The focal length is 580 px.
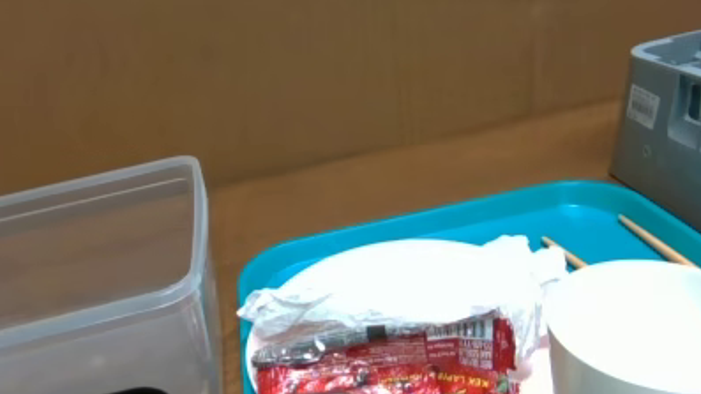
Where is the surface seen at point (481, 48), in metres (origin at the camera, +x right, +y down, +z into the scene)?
(0.130, -0.150, 0.613)

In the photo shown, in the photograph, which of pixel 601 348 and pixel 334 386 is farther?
pixel 334 386

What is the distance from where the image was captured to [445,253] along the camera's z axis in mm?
398

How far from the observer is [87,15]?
0.522 meters

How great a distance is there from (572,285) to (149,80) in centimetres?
45.5

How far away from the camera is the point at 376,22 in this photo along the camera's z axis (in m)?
0.578

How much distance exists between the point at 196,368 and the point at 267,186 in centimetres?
31.7

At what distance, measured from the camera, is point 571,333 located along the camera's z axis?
0.236m

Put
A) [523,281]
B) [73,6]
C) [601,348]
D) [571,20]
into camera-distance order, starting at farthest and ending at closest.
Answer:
1. [571,20]
2. [73,6]
3. [523,281]
4. [601,348]

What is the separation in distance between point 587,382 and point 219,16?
18.15 inches

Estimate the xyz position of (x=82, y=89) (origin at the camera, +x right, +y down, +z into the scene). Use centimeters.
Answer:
(-26.6, -10.7, 55.0)

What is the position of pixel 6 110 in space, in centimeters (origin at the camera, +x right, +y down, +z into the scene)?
(-34.4, -8.8, 54.5)

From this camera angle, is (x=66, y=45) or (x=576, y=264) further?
(x=66, y=45)

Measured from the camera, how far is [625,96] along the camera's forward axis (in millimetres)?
487

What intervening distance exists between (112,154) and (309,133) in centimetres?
21.0

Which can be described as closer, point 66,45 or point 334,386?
point 334,386

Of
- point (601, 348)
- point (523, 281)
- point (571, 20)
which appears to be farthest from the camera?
point (571, 20)

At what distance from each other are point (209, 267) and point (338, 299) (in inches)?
3.19

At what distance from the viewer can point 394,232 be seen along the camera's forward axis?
463mm

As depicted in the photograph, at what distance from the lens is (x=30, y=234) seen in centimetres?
40.7

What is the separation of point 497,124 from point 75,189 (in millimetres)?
444

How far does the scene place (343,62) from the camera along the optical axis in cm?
58.9

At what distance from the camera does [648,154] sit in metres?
0.470
